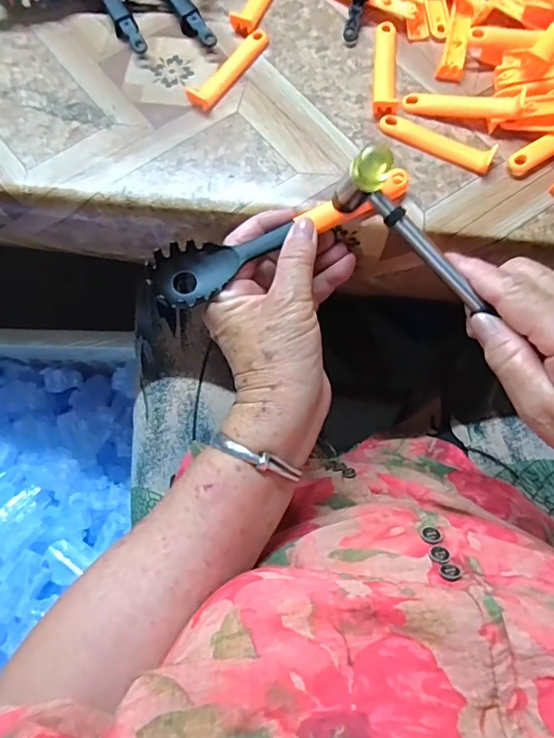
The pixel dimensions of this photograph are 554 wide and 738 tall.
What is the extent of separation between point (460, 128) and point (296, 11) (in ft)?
0.488

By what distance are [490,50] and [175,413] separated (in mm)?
361

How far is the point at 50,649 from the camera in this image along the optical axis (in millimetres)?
248

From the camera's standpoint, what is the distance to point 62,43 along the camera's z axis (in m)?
0.363

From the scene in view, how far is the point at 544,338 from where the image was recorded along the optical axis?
0.245 metres

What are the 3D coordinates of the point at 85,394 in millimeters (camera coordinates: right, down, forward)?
(-251, 33, 673)

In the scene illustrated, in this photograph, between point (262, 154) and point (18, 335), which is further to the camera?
point (18, 335)

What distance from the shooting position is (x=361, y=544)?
297 millimetres

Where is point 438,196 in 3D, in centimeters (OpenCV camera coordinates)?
(10.3, -11.0, 32.7)

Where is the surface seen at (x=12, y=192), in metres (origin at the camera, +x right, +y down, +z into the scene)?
(-0.174, -0.117, 0.337)

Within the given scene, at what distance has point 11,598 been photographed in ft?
1.773

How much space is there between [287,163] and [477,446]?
28.3 cm

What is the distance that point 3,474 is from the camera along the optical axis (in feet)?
1.895

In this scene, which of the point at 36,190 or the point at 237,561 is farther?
the point at 36,190

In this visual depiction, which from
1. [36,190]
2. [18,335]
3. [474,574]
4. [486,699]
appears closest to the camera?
[486,699]

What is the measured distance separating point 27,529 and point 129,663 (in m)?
0.367

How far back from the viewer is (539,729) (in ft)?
0.632

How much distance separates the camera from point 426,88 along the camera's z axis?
0.349m

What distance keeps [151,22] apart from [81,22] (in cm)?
5.0

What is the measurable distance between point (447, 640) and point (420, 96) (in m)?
0.323

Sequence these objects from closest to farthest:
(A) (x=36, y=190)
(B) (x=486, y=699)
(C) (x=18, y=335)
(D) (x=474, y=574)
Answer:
(B) (x=486, y=699) → (D) (x=474, y=574) → (A) (x=36, y=190) → (C) (x=18, y=335)

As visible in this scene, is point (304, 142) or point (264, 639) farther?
point (304, 142)

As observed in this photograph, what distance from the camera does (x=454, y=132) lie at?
0.338m
